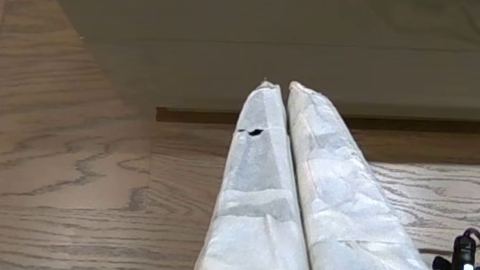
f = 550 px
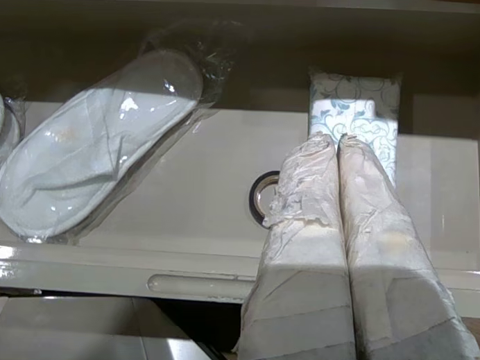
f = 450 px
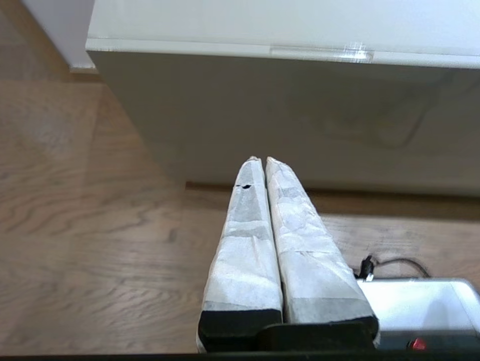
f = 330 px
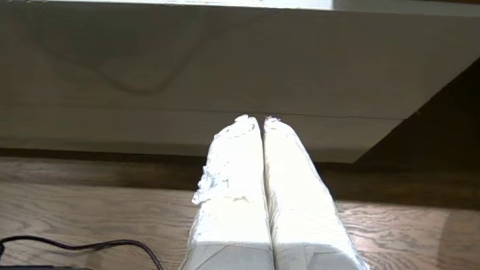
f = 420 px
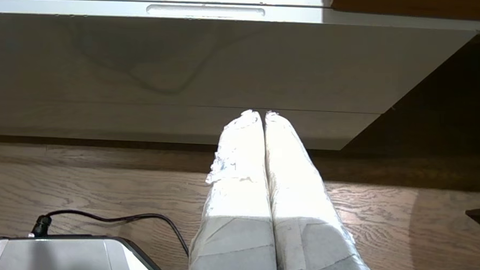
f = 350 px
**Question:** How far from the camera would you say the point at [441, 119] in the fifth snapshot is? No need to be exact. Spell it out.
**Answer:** Ninety-six centimetres

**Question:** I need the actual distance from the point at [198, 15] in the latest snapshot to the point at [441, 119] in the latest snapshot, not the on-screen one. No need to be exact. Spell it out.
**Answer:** Eighty-five centimetres

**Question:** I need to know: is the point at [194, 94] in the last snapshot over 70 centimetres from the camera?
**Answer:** No

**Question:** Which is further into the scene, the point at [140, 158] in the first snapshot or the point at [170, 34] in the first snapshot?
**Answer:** The point at [140, 158] in the first snapshot

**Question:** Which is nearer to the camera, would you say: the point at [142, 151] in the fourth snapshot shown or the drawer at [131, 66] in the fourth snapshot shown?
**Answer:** The drawer at [131, 66] in the fourth snapshot shown

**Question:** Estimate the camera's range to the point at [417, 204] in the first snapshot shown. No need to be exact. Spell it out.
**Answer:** Ninety-two centimetres

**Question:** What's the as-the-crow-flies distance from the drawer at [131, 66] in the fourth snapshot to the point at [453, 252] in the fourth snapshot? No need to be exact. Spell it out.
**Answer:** Seventy-seven centimetres

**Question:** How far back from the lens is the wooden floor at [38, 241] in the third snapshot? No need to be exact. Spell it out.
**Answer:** Ninety-one centimetres

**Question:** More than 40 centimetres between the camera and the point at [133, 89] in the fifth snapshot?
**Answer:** Yes

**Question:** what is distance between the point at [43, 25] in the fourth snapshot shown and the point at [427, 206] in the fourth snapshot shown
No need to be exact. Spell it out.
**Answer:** Eighty-two centimetres

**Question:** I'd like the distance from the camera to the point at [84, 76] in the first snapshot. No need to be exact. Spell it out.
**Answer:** Ninety-eight centimetres

